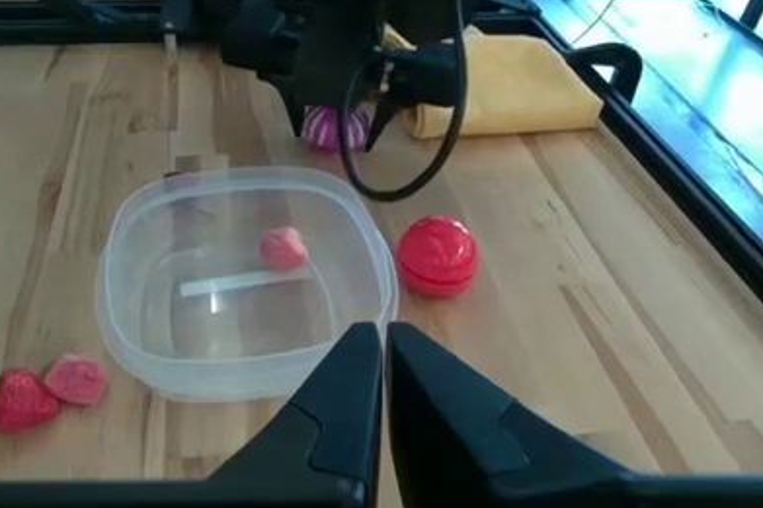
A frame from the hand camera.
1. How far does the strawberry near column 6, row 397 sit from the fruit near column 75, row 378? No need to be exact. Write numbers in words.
thirty-six millimetres
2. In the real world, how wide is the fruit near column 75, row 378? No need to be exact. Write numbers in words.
thirty-four millimetres
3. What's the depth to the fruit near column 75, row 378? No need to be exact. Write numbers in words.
three hundred fifty-four millimetres
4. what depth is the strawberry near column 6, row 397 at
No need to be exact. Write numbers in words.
three hundred thirty-four millimetres
